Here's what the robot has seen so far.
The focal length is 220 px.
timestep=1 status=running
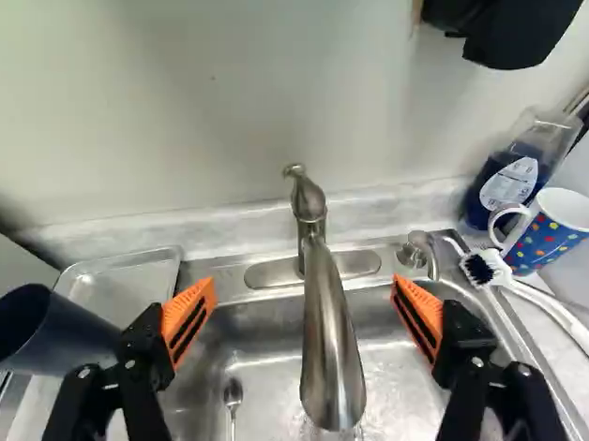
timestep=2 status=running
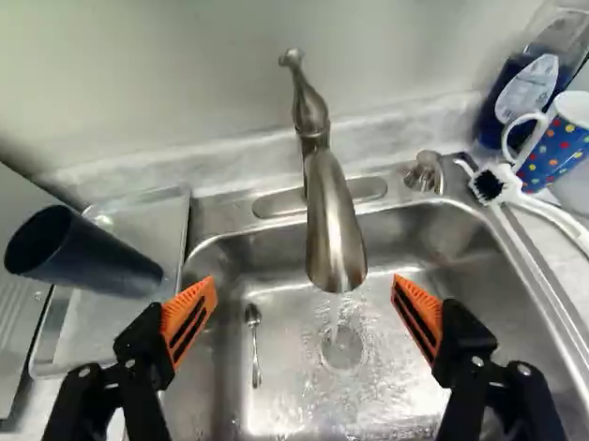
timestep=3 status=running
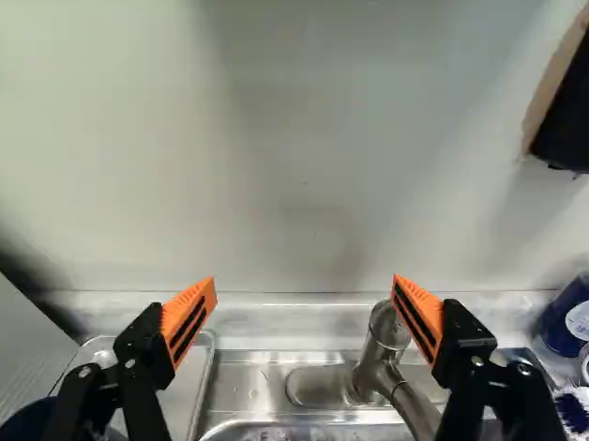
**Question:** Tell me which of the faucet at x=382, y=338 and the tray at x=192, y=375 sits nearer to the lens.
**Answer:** the faucet

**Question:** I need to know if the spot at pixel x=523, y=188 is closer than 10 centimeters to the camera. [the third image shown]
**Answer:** no

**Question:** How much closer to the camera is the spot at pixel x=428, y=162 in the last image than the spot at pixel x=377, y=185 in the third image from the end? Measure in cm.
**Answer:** 18.1 centimeters

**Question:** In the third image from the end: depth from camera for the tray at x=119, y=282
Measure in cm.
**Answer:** 44.6 centimeters

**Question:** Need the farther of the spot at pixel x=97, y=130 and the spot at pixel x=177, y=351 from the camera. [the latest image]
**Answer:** the spot at pixel x=97, y=130

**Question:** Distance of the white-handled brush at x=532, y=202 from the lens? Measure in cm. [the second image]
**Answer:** 34.1 centimeters

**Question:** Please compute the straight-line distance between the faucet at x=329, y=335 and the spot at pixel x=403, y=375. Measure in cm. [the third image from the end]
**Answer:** 44.7 centimeters

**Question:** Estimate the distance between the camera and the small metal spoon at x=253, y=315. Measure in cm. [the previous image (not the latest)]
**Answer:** 52.8 centimeters

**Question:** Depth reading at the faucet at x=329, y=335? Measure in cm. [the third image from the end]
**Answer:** 16.4 centimeters

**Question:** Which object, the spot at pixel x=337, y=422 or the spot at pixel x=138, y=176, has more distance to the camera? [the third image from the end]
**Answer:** the spot at pixel x=138, y=176

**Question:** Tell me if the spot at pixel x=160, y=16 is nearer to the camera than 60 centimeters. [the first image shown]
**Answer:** yes

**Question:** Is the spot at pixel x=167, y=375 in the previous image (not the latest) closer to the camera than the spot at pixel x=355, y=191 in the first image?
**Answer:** yes

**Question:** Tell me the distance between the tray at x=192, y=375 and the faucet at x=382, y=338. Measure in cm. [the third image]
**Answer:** 31.3 centimeters

